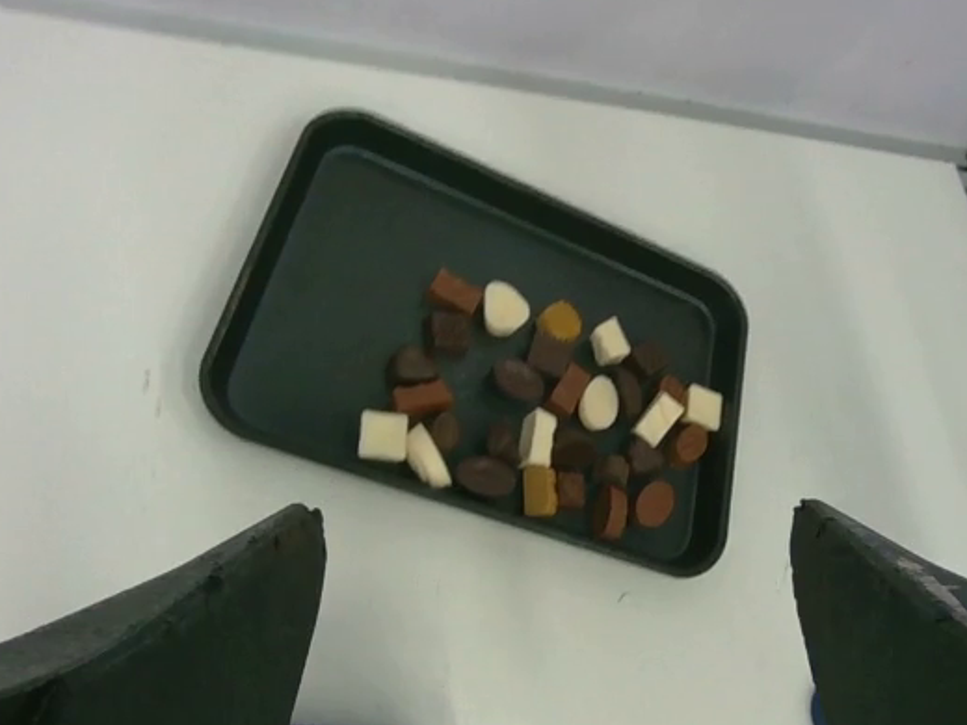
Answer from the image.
If the gripper moves 0.4 m in the direction it points, is it still short of the chocolate at (x=516, y=378), or not? Return JSON. Answer: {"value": false}
How far should I advance the hand so its fingertips are level with the black tray at (x=391, y=210) (m)? Return JSON. Answer: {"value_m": 0.37}
How far is the black tray at (x=391, y=210) laterally from where the fingertips are (m)? Return JSON. Positive means right. Answer: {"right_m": -0.11}
Sideways, where's the chocolate at (x=516, y=378) compared to the fingertips (m)? Return JSON. Positive means right. Answer: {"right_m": -0.03}
